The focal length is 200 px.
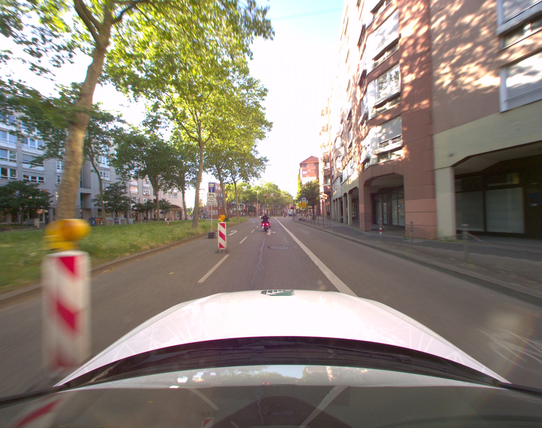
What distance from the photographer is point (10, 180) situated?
30262 millimetres

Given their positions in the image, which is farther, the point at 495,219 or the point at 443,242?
the point at 495,219

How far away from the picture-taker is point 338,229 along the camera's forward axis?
650 inches

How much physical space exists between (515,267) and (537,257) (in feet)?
5.52

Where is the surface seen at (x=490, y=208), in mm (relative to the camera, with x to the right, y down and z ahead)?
(10041, -185, 9462)

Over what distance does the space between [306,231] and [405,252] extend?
10.4m

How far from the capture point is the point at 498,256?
5.91 m

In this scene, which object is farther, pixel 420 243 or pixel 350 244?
pixel 350 244

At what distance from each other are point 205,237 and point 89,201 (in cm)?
4291

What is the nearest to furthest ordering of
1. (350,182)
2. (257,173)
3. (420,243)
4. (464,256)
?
(464,256) → (420,243) → (350,182) → (257,173)

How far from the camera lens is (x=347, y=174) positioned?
69.2 ft

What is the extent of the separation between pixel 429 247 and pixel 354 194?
12.5 meters

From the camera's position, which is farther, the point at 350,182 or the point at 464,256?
the point at 350,182

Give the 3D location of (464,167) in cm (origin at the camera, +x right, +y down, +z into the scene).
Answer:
(833, -195, 892)

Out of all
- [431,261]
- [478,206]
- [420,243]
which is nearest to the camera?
[431,261]

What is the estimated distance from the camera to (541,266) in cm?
484

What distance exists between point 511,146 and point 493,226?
4311 millimetres

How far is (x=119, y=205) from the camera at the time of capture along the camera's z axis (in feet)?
137

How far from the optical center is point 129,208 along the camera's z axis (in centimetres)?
4339

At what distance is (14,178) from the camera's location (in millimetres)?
30820

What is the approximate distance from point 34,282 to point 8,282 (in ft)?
1.31

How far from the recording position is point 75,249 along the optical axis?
247 inches

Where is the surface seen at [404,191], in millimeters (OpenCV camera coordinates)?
(6517, -1033, 10153)
